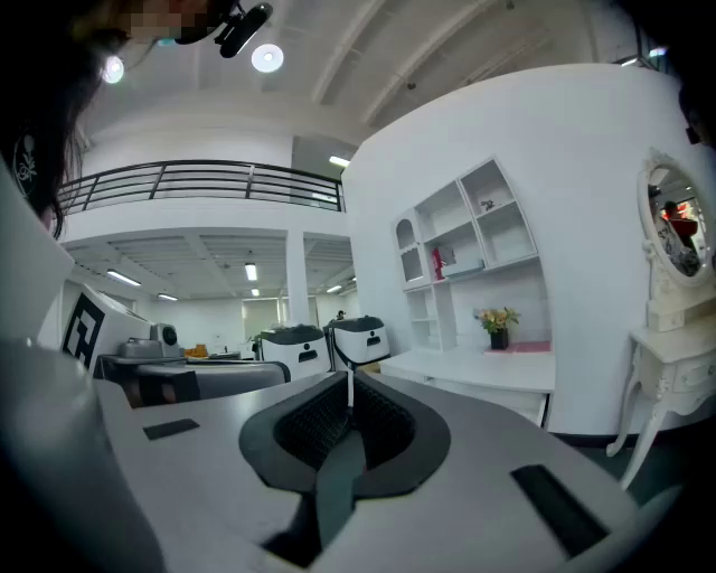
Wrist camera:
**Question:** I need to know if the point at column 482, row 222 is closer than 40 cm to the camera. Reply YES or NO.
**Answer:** NO

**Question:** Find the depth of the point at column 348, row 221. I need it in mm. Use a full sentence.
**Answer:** Looking through the camera, the point at column 348, row 221 is about 2673 mm away.

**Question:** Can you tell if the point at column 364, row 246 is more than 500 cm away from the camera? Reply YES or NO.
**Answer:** NO

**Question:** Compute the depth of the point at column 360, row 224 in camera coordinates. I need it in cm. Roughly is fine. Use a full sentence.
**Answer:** The depth of the point at column 360, row 224 is 237 cm.

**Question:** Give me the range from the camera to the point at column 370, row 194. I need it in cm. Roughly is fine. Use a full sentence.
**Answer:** Measured from the camera, the point at column 370, row 194 is 214 cm away.

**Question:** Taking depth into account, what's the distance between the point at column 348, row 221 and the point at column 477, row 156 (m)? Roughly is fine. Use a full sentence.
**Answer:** In the real scene, the point at column 348, row 221 and the point at column 477, row 156 are separated by 2.02 m, point to point.

